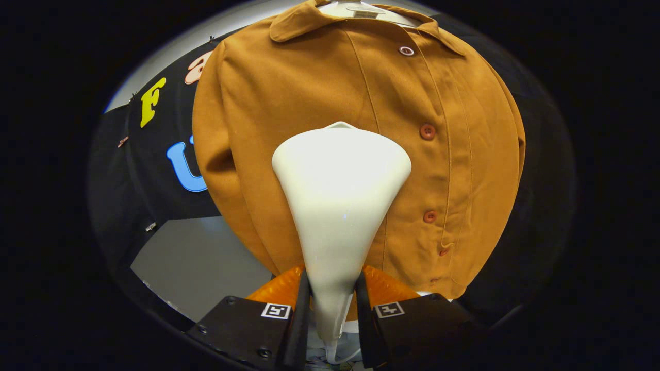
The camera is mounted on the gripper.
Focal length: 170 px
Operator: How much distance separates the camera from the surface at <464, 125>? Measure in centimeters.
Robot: 12.5 centimeters.
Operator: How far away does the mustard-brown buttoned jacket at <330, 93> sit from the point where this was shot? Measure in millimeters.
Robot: 123 millimeters.
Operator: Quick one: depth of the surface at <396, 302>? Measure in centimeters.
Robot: 6.5 centimeters.
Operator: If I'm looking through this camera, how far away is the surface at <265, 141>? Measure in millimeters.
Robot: 139 millimeters.
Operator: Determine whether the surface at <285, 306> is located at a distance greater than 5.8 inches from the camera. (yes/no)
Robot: No.
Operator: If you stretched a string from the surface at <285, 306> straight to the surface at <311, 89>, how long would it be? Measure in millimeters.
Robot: 181 millimeters.
